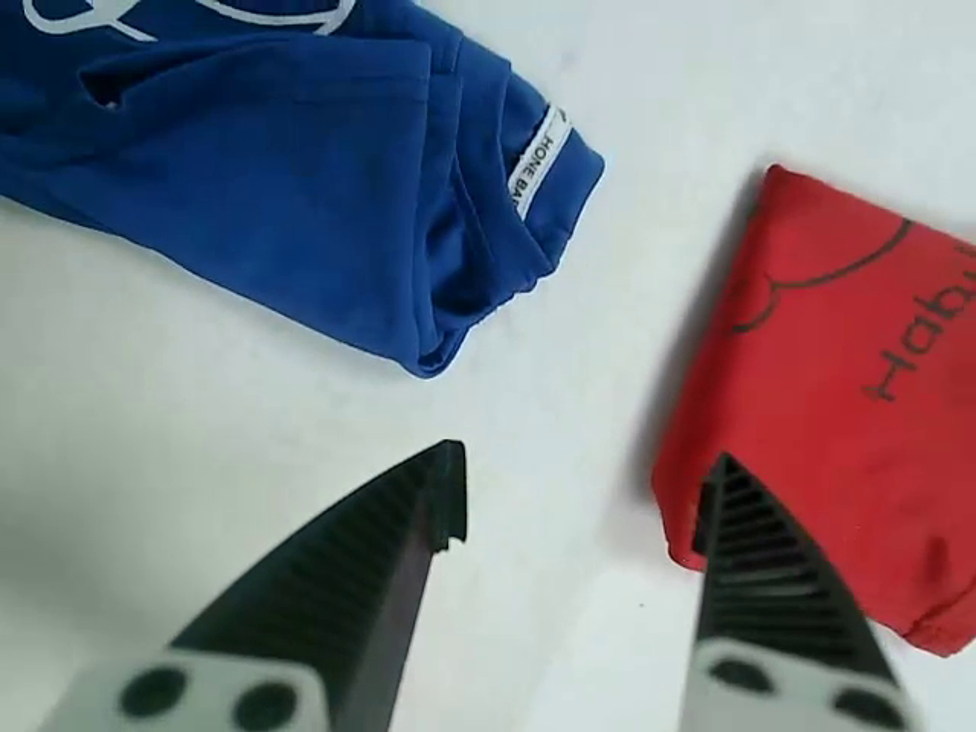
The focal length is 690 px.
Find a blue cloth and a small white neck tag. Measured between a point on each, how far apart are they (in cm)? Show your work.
Blue cloth: pixel (316, 171), depth ≈ 20.6 cm
Small white neck tag: pixel (537, 160), depth ≈ 21.9 cm
Difference across the image ≈ 6.7 cm
Depth difference = 21.9 - 20.6 = 1.3 cm
Distance = sqrt(difference across the image^2 + depth difference^2) = sqrt(6.7^2 + 1.3^2) = 6.8 cm
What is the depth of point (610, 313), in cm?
24.6
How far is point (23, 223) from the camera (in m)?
0.222
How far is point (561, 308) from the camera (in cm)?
24.4
